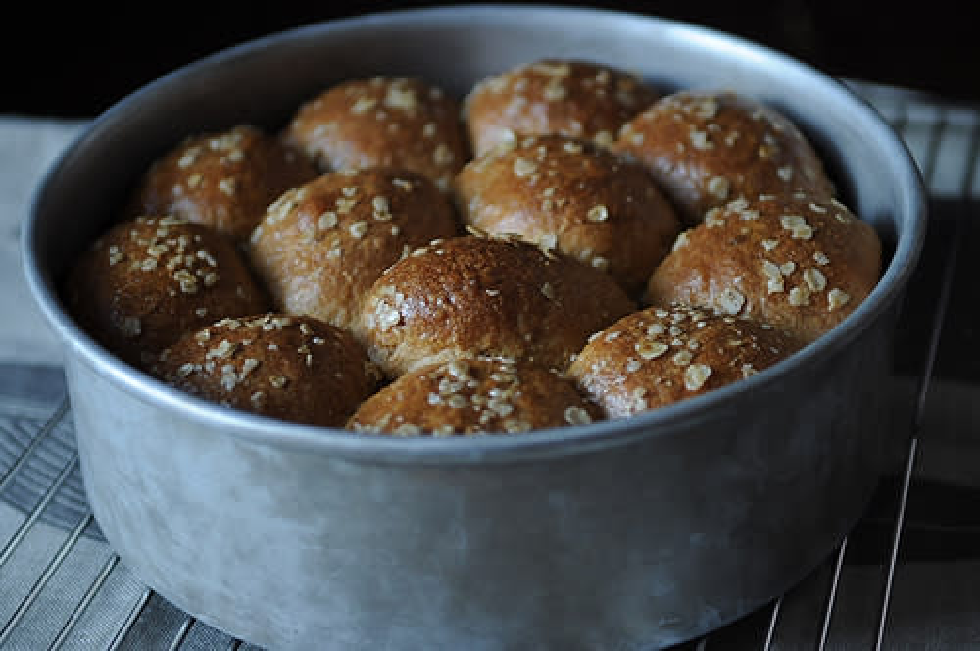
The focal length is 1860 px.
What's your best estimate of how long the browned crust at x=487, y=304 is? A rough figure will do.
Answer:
Estimated 7 cm.
